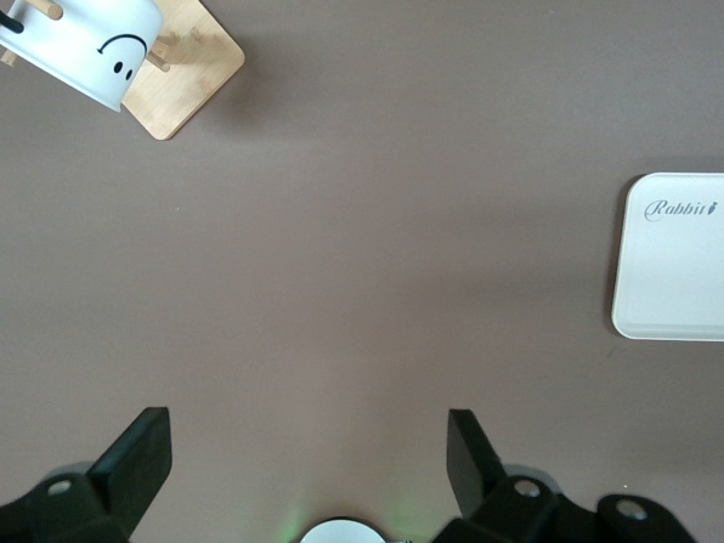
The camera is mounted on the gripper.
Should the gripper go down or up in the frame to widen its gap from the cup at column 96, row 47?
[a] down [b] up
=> a
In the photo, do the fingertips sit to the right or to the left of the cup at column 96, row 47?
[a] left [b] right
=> b
